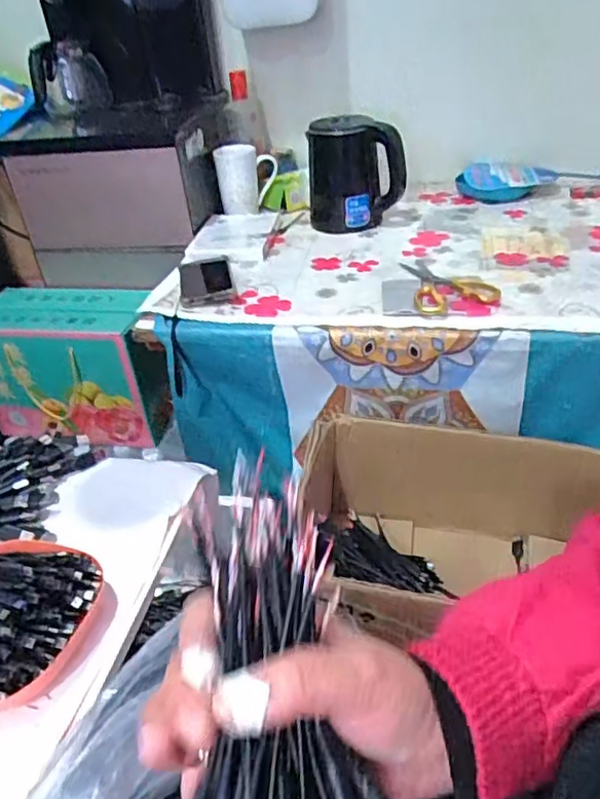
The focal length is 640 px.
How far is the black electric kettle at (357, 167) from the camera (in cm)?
109.9
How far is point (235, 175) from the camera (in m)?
1.126
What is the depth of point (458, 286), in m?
0.887
